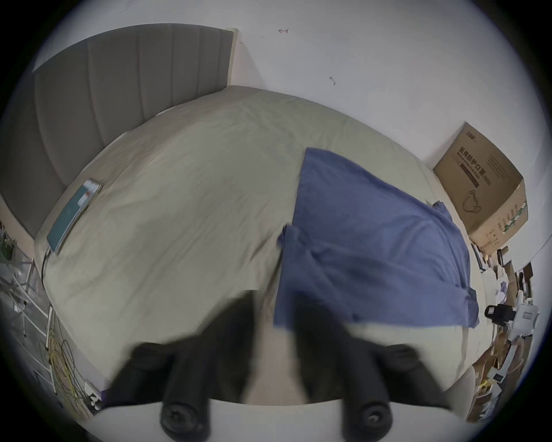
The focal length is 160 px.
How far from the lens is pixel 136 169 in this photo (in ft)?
0.724

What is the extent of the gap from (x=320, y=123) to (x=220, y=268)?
582 millimetres

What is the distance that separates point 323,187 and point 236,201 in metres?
0.158

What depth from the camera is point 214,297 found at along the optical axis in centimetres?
14.6

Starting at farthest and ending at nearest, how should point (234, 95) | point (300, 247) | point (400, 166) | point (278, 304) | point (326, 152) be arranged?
1. point (234, 95)
2. point (400, 166)
3. point (326, 152)
4. point (300, 247)
5. point (278, 304)

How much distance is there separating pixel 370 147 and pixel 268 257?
58.2 cm

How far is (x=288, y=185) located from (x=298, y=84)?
2.734 feet

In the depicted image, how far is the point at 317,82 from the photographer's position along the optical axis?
0.665 metres

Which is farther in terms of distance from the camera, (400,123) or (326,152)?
(400,123)

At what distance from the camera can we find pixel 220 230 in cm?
19.3

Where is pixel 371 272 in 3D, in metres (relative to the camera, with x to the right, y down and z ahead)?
(0.136, 0.072, 0.203)

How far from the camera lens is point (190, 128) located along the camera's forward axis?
0.330 m

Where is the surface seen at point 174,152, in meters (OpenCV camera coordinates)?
(-0.202, -0.136, 0.264)

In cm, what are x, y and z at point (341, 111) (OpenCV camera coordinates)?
(37.8, -63.8, 75.4)

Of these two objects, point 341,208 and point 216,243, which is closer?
point 216,243

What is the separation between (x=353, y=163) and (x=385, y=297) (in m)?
0.306

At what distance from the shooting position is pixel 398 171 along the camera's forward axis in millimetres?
457

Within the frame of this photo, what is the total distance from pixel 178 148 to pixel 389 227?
0.452 meters

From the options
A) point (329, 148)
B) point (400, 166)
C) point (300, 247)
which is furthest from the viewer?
point (400, 166)

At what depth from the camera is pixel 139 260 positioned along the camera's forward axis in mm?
143

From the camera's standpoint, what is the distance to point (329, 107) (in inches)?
29.71

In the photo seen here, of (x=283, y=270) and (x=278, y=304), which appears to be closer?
(x=278, y=304)

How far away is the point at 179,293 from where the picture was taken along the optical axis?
13.9 cm
